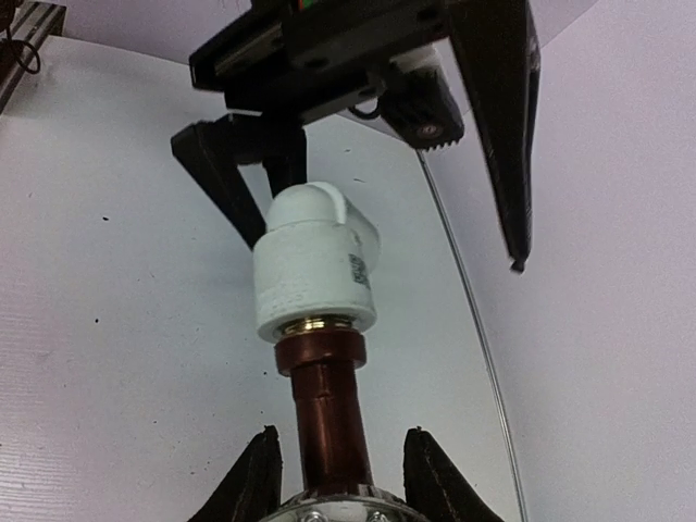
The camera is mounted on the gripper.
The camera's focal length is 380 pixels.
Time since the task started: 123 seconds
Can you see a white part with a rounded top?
Yes, I can see a white part with a rounded top.
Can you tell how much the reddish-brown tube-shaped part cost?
No, I can't tell from the photo what that part cost.
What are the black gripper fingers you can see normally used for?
They are normally used for grasping and holding objects.
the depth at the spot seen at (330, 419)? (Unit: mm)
About 94 mm
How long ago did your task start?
My task started 123 seconds ago.
